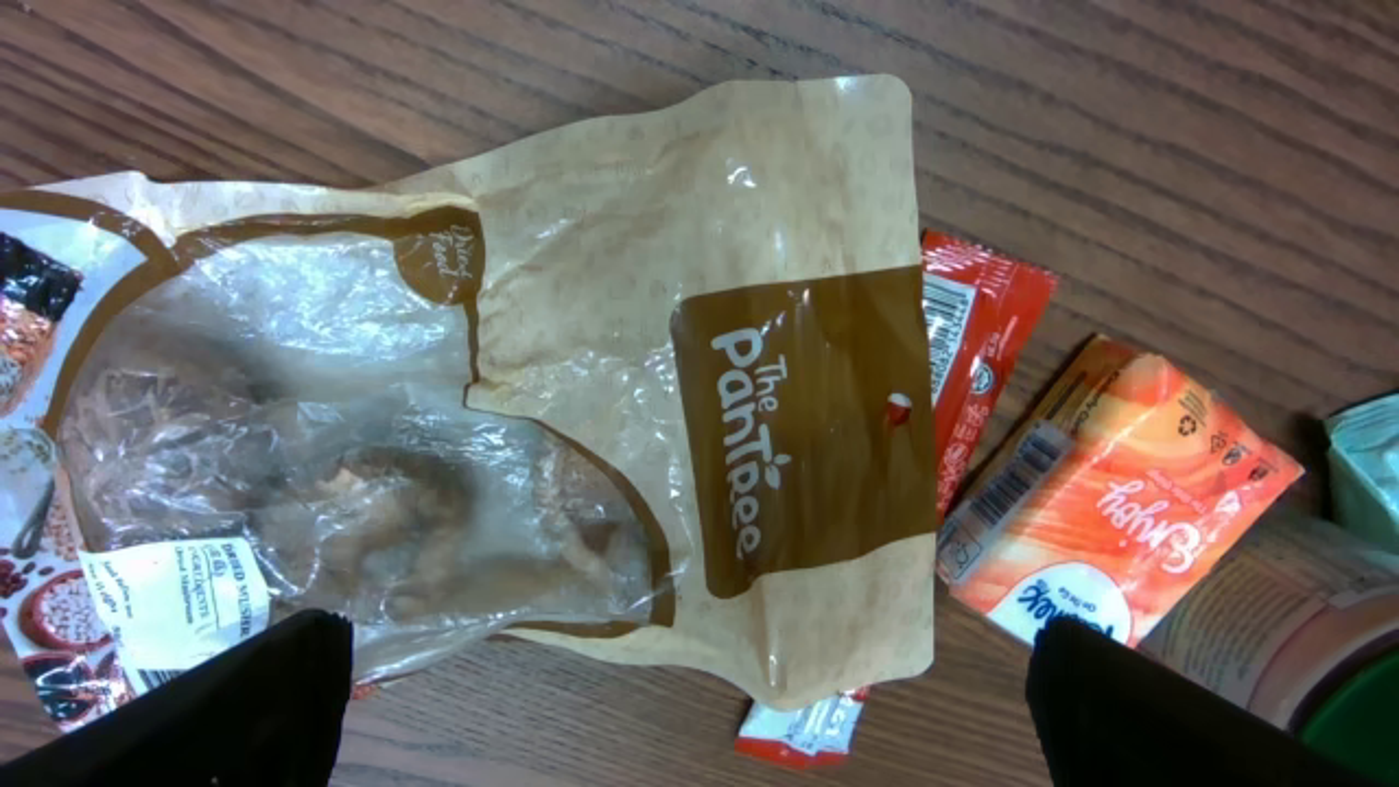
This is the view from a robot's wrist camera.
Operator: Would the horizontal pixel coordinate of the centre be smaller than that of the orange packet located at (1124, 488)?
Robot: Yes
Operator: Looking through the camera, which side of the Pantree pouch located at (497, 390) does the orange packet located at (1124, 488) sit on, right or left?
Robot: Right
